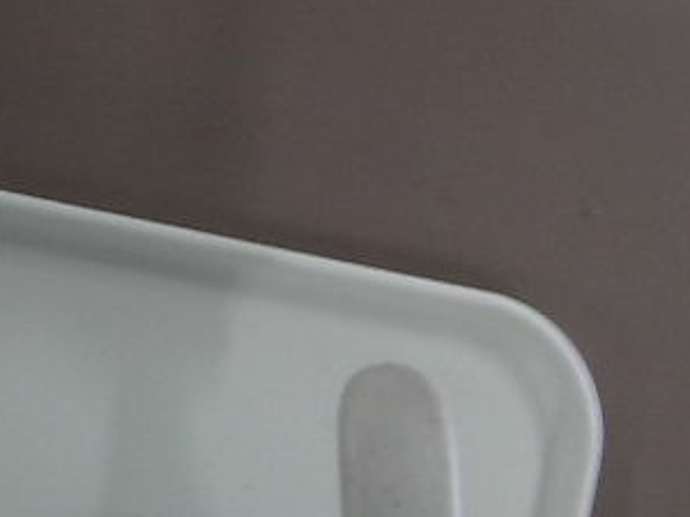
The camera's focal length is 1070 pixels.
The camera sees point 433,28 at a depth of 27.0 centimeters.
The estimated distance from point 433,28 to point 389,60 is 1.4 centimeters.
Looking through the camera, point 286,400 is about 26.1 centimeters away.
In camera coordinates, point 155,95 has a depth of 26.4 centimeters.
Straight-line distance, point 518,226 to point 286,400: 7.2 centimeters.
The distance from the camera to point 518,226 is 27.0 centimeters.
